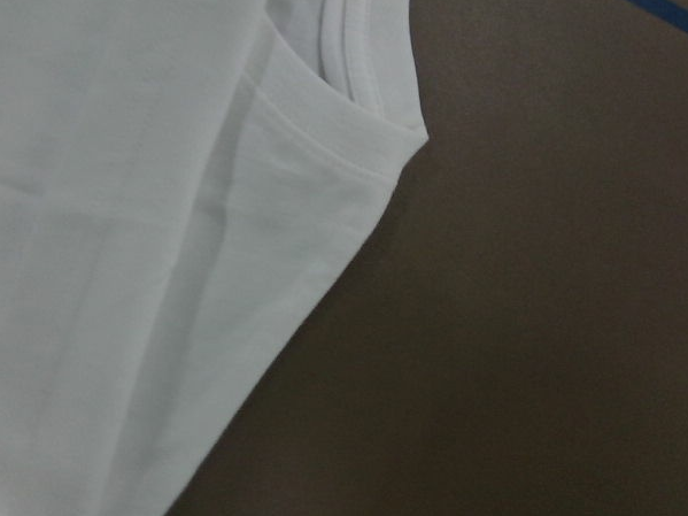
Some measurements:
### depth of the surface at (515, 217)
Approximately 0.219 m.

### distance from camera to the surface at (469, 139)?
About 0.215 m from the camera.

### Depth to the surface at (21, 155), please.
Somewhere near 0.180 m.

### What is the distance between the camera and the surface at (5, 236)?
It's about 0.178 m away.

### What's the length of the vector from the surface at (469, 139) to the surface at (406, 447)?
They're about 0.125 m apart.

